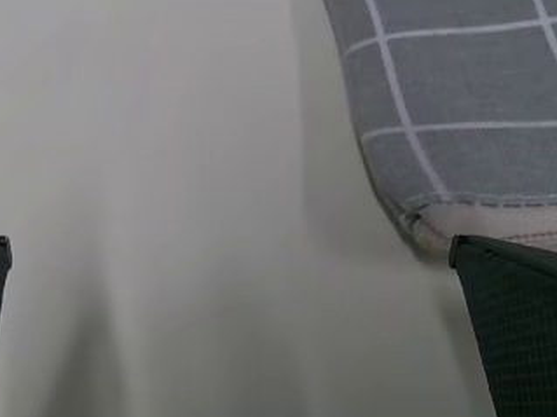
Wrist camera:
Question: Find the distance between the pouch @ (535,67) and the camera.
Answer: 0.170 metres

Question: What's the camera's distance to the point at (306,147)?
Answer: 0.168 metres

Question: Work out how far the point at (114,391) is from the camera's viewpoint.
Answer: 0.122 metres

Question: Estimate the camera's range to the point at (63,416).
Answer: 0.118 metres

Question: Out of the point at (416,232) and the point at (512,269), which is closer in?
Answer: the point at (512,269)

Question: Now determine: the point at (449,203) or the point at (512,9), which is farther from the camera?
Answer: the point at (512,9)

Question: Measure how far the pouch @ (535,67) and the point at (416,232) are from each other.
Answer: 0.054 metres

